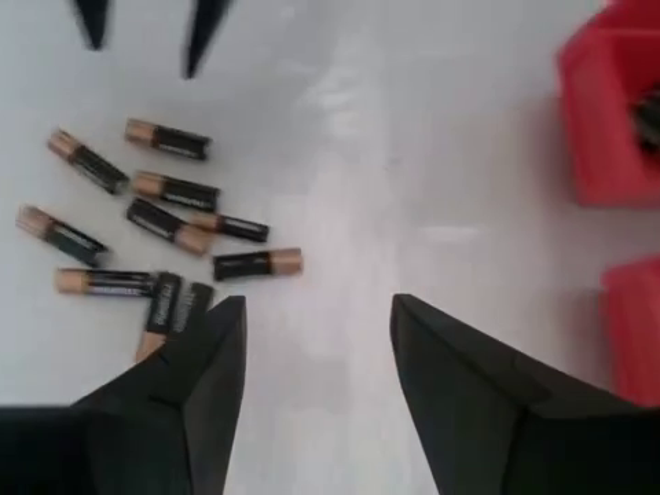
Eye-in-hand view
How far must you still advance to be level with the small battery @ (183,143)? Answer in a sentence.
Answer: That'd be 162 mm.
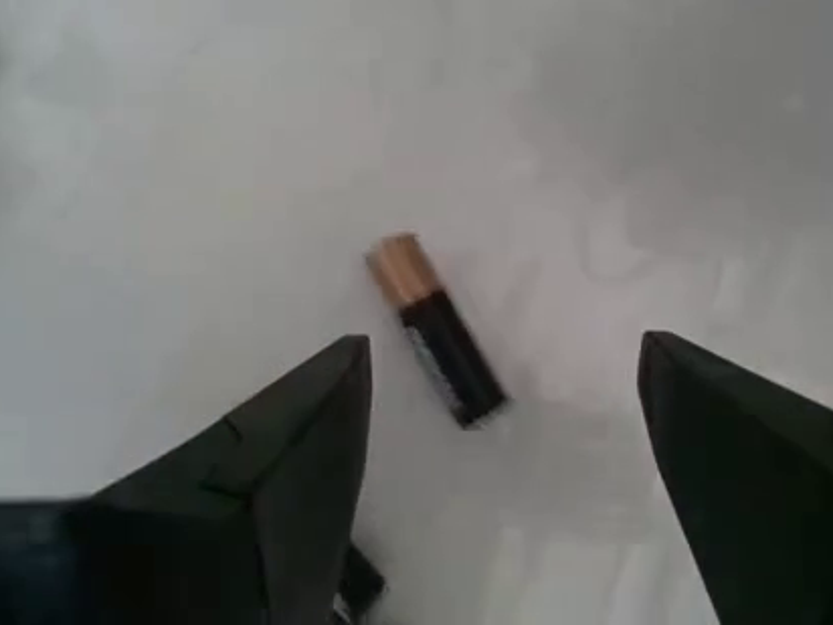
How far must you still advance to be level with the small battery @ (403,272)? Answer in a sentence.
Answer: That'd be 54 mm.
